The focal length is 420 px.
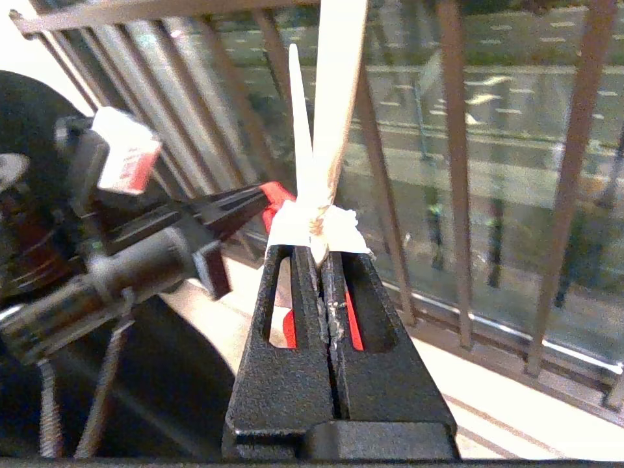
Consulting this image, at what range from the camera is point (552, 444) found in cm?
76.7

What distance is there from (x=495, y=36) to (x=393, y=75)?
0.142 metres

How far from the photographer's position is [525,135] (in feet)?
1.718

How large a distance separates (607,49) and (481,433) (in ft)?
2.748

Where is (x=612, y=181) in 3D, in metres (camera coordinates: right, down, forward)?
(0.330, -0.059, 0.494)

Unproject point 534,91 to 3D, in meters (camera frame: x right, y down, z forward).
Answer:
(0.239, -0.154, 0.478)

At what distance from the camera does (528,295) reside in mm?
737

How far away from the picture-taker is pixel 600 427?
2.475 ft

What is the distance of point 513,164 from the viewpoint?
0.562 meters

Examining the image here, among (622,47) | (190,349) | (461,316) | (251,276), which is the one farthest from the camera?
(251,276)

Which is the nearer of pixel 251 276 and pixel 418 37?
pixel 418 37

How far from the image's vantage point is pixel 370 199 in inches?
31.47

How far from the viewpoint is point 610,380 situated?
2.463 ft

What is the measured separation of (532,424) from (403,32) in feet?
2.330

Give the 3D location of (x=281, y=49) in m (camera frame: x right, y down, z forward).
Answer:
(-0.050, -0.287, 0.655)

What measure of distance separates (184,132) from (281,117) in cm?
34.7

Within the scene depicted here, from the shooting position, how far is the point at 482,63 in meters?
0.489

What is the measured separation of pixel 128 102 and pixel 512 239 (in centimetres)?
91.9

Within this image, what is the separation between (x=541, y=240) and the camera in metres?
0.626

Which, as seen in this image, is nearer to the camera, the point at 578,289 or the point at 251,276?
the point at 578,289

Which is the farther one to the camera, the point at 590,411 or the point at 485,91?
the point at 590,411

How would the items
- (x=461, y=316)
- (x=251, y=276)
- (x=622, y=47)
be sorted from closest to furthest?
(x=622, y=47)
(x=461, y=316)
(x=251, y=276)

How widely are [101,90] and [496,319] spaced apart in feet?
3.426
